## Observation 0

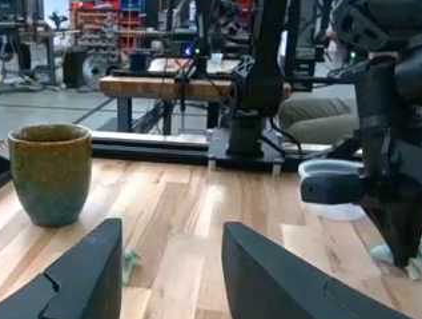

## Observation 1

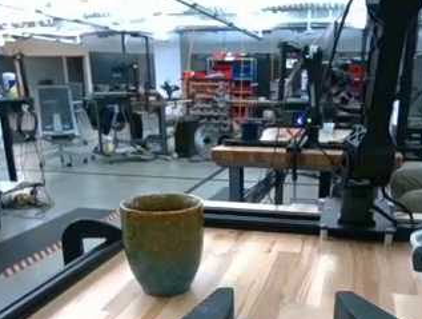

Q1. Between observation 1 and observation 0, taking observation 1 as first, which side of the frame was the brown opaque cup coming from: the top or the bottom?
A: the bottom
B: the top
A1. A: the bottom

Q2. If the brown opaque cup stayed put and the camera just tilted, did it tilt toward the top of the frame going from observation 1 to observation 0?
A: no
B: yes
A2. A: no

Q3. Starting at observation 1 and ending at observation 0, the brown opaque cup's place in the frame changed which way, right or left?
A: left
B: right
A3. A: left

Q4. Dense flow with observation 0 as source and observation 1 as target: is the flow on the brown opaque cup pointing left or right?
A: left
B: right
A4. B: right

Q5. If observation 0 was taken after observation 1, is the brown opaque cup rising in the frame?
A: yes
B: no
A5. A: yes

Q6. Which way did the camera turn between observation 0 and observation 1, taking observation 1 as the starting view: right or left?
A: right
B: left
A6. A: right

